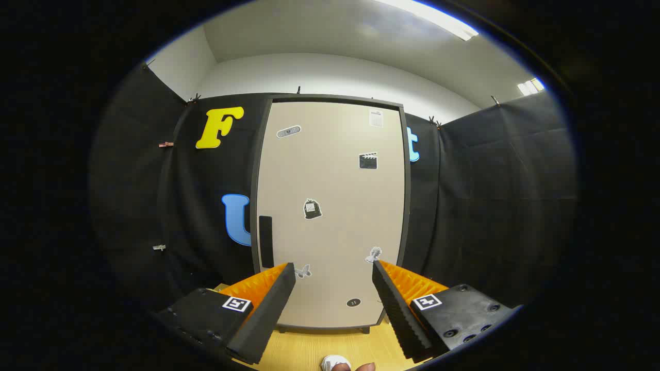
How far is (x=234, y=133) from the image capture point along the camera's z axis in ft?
2.55

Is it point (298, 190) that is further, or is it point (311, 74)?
point (311, 74)

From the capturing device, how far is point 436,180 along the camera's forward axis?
3.263 feet

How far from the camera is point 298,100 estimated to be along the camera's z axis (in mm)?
415

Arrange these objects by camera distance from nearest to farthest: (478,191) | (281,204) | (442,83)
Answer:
(281,204)
(478,191)
(442,83)

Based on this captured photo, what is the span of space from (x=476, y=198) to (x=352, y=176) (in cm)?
82.0

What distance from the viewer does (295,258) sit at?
39.9 centimetres

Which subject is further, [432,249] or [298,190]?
[432,249]

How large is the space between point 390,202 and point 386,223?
0.215ft

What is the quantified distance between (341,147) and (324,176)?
0.329 ft

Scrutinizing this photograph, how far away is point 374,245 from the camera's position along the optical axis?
42.5 centimetres

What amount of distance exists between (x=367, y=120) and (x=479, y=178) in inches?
31.36

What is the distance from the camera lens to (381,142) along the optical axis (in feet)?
1.44

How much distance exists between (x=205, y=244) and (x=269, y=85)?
1.20m

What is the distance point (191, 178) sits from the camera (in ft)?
2.31

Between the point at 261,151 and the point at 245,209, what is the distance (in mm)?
504

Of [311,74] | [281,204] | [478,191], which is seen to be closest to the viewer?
[281,204]

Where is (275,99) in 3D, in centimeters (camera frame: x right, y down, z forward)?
(-17.4, -31.5, 40.6)

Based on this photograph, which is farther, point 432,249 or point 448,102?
point 448,102

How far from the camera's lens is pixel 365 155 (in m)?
0.43

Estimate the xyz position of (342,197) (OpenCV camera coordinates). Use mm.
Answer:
(20, 15, 423)

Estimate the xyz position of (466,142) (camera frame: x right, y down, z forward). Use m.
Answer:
(0.833, -0.358, 0.786)

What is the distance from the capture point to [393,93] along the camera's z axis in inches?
41.08
